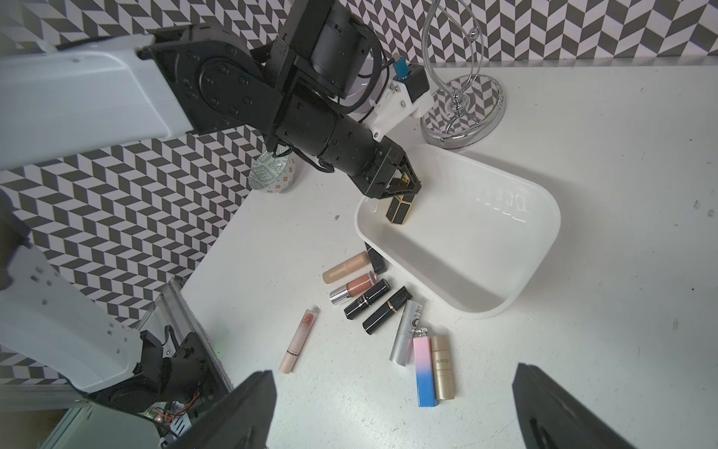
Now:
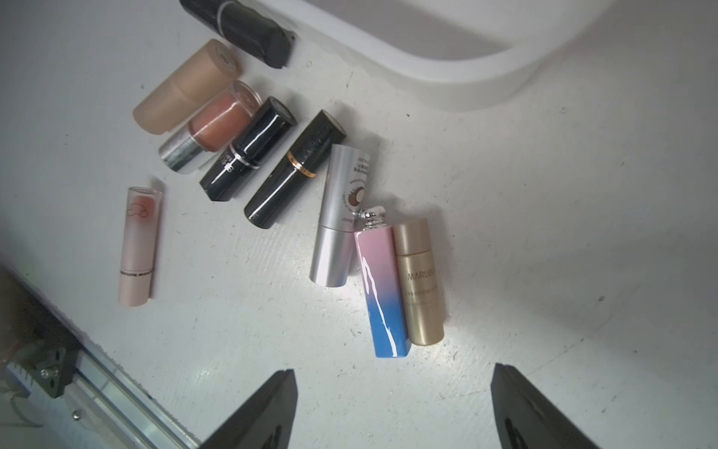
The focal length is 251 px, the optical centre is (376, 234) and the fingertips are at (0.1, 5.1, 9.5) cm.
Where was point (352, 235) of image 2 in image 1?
[412, 340]
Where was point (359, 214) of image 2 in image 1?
[416, 330]
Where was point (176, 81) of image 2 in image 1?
[346, 263]
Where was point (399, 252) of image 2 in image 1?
[432, 349]
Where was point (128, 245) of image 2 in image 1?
[296, 337]
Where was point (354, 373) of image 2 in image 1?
[403, 428]
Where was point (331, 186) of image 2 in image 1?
[404, 317]
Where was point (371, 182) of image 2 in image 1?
[421, 316]
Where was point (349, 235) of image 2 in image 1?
[410, 339]
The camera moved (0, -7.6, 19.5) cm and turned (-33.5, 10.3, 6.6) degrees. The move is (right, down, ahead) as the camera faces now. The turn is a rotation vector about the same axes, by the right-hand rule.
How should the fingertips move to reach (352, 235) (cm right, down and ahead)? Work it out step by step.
Match in image 1: (412, 340)
Lens distortion: small, but non-square pixels can throw off triangulation
Depth ≈ 14.7 cm
Right of the camera = (x − centre x) × depth ÷ focal length = (352 − 376) × 14.7 ÷ 251 = -1.4 cm
Down from the camera = (y − centre y) × depth ÷ focal length = (235 − 234) × 14.7 ÷ 251 = 0.1 cm
From the fingertips = (right, down, depth) − fingertips = (-1.4, 0.1, 14.7) − (0.1, 5.1, 9.5) = (-1.5, -5.0, 5.2) cm
Is that point where the fingertips would close? no
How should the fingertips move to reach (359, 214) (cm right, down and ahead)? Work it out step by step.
Match in image 1: (416, 330)
Lens distortion: small, but non-square pixels can throw off triangulation
Depth ≈ 14.7 cm
Right of the camera = (x − centre x) × depth ÷ focal length = (359 − 376) × 14.7 ÷ 251 = -1.0 cm
Down from the camera = (y − centre y) × depth ÷ focal length = (214 − 234) × 14.7 ÷ 251 = -1.2 cm
From the fingertips = (right, down, depth) − fingertips = (-1.0, -1.2, 14.7) − (0.1, 5.1, 9.5) = (-1.1, -6.3, 5.2) cm
Is that point where the fingertips would close? no
